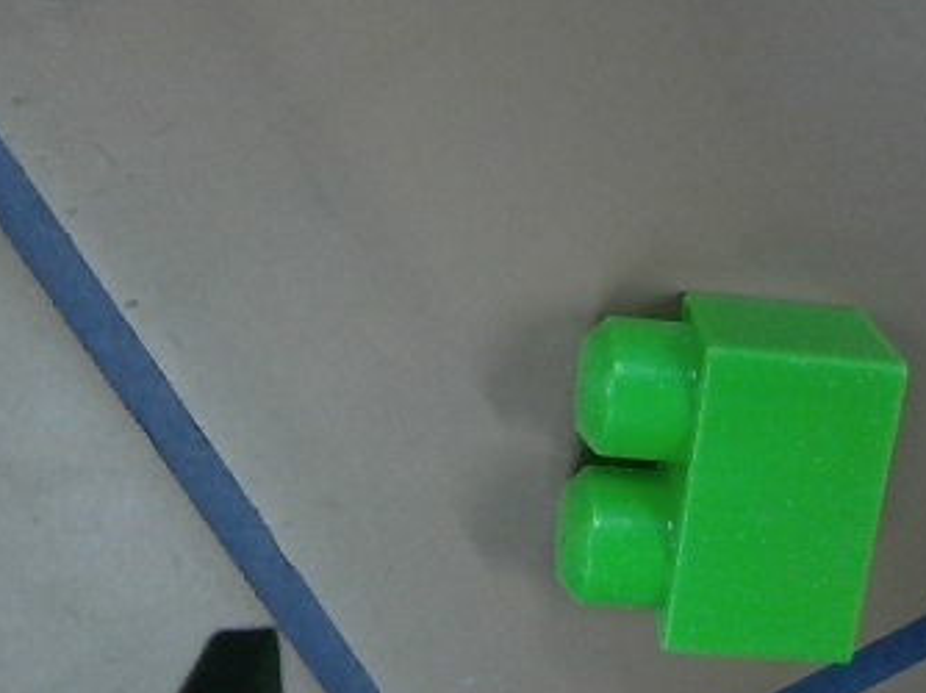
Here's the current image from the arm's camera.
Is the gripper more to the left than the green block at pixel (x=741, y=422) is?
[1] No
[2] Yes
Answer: 2
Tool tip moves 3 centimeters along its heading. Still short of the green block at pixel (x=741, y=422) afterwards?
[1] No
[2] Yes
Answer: 2
